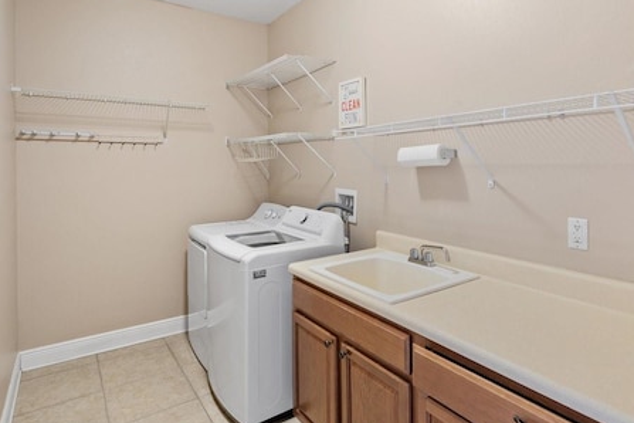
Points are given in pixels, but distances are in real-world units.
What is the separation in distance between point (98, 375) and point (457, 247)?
2340 mm

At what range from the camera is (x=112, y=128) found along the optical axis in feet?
9.58

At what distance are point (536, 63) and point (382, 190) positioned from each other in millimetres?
1034

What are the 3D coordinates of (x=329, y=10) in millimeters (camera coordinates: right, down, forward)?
(93, -1334, 2528)

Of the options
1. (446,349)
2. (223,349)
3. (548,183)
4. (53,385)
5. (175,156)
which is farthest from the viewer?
(175,156)

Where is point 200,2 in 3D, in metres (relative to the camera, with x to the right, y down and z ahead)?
(-0.85, -1.57, 2.95)

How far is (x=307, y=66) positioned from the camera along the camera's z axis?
8.59ft

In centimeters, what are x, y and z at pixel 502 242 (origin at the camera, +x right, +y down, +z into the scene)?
(77, 12, 157)

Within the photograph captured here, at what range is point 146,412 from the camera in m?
2.31

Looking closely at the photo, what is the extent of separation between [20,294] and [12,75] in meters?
1.34

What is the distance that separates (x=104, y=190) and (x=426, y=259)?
2296mm

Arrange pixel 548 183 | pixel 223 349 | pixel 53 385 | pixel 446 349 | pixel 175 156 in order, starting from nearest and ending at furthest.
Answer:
pixel 446 349 < pixel 548 183 < pixel 223 349 < pixel 53 385 < pixel 175 156

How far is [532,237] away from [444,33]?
1.00 m

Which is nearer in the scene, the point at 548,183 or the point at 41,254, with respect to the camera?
the point at 548,183

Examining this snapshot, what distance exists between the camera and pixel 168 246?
316cm

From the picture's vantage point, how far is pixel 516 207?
1.50 metres

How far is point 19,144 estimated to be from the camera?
267 cm

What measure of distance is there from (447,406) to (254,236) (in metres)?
1.70

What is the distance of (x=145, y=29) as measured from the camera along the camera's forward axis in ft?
9.60

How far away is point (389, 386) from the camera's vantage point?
1.35 m

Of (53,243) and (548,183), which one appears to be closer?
(548,183)

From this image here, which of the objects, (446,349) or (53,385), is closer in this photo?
(446,349)

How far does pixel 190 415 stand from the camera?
2.26 m
